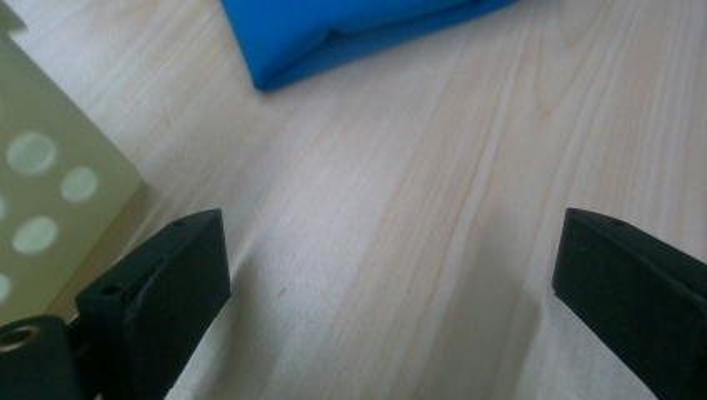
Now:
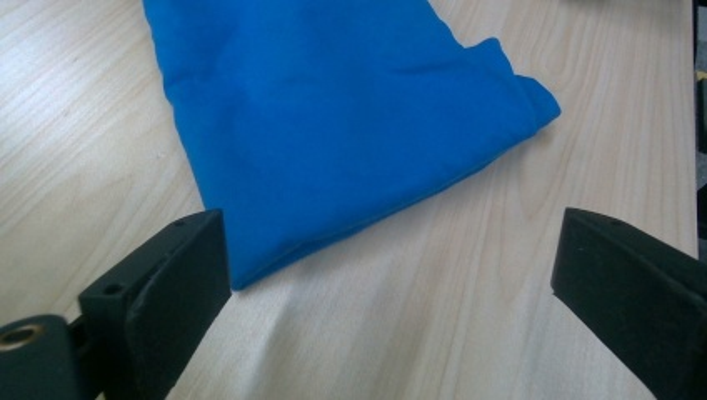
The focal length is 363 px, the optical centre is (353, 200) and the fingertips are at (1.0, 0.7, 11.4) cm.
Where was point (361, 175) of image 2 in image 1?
out of view
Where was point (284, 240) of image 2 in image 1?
[309, 30]
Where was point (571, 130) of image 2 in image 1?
out of view
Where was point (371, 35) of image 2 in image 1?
out of view
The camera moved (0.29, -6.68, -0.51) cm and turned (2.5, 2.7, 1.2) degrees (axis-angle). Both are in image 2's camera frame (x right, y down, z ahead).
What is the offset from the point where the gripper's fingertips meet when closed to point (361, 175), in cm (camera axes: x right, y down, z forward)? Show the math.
Same point in image 1: out of view, so can't triangulate
Depth ~ 14.2 cm
Right of the camera = (x - centre x) * depth / focal length = (361 - 353) * 14.2 / 363 = 0.3 cm
Down from the camera = (y - centre y) * depth / focal length = (175 - 200) * 14.2 / 363 = -1.0 cm
From the fingertips = (right, down, depth) - fingertips = (0.3, -1.0, 14.2) - (1.0, 0.7, 11.4) = (-0.7, -1.7, 2.8) cm
Would closing now pinch that exact spot? no
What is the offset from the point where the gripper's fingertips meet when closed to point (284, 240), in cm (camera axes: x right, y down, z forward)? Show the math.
Same point in image 1: (309, 30)
Lens distortion: small
Without the rotation = (309, 30) rotated by (-2.5, -2.7, -1.2) degrees = (289, 49)
Parallax in y = 49 - 240 = -191 px
Pixels from centre = 49 - 200 = -151 px
Depth = (focal length * move down - pixels from centre * move ahead) / parallax = (363 * (-6.68) - (-151) * (-0.51)) / (-191) = (-2424.84 - 77.01) / (-191) = -2501.85 / (-191) = 13.1 cm
Right of the camera = (x - centre x) * depth / focal length = (284 - 353) * 13.1 / 363 = -2.5 cm
Down from the camera = (y - centre y) * depth / focal length = (240 - 200) * 13.1 / 363 = 1.4 cm
From the fingertips = (right, down, depth) - fingertips = (-2.5, 1.4, 13.1) - (1.0, 0.7, 11.4) = (-3.5, 0.7, 1.7) cm
Would closing now pinch that exact spot? maybe
